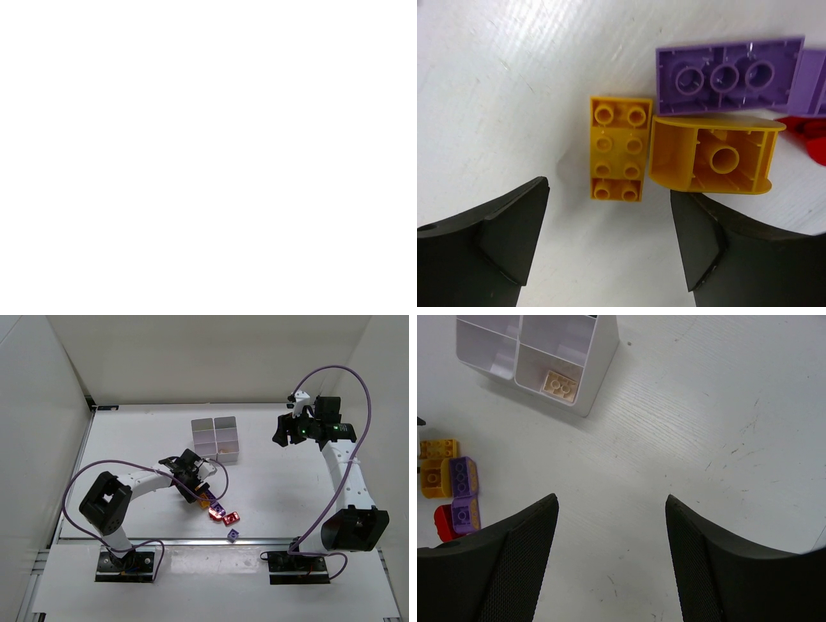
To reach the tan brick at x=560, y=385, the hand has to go left.
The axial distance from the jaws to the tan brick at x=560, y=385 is 264 mm.
